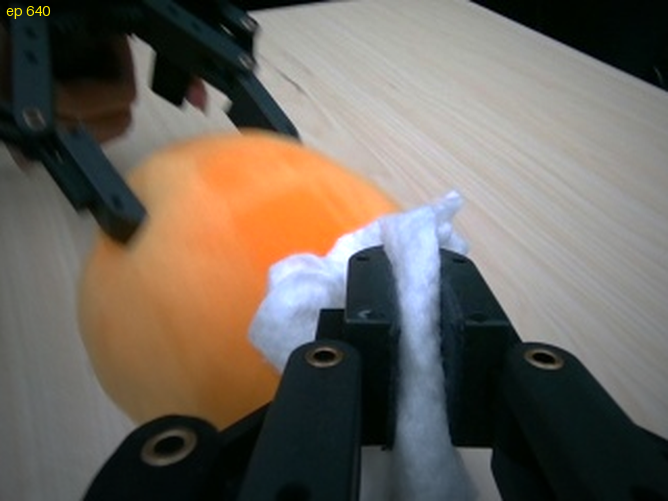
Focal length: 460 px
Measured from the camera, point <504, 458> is 7 centimetres away.
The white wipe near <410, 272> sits 9 centimetres from the camera.
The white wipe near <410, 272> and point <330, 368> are 3 centimetres apart.
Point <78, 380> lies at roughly 20 centimetres from the camera.
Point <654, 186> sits 32 centimetres from the camera.
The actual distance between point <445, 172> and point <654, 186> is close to 16 centimetres.
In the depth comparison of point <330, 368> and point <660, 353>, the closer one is point <330, 368>.
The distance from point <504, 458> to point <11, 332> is 23 centimetres.
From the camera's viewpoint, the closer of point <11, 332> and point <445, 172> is point <11, 332>.
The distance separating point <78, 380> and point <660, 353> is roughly 28 centimetres.
